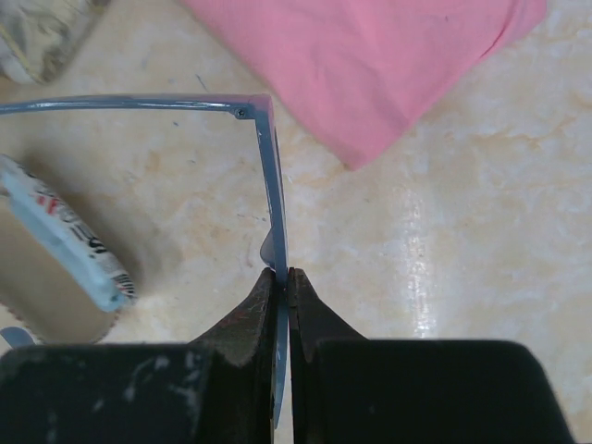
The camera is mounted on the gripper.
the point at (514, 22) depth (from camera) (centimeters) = 24.3
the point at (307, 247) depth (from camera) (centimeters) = 30.2
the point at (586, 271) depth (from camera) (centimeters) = 28.1
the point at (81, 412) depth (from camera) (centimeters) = 3.0
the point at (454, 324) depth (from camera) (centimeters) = 29.5
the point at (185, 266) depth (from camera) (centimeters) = 31.4
